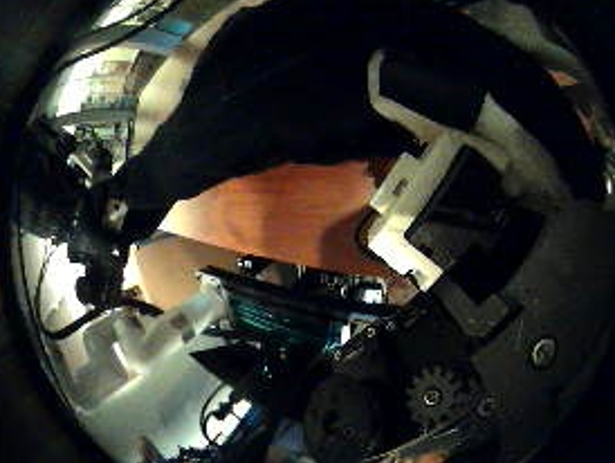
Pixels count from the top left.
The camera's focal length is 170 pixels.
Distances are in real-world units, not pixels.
Point [313, 297] and point [340, 225] sit about 21cm from each other.
Point [340, 225] has a depth from the camera of 20cm.
Along the camera's viewing axis, point [337, 192] is 19cm out.
The camera sees point [230, 237] at a depth of 29cm.
Between point [322, 201] and point [313, 297], the one more in the foreground is point [322, 201].
Measured in 3D, the distance from point [375, 268] to point [230, 237] is 25cm.
In this image, the depth of point [346, 261] is roughly 21cm.
By my estimate, point [375, 268] is 20cm from the camera.
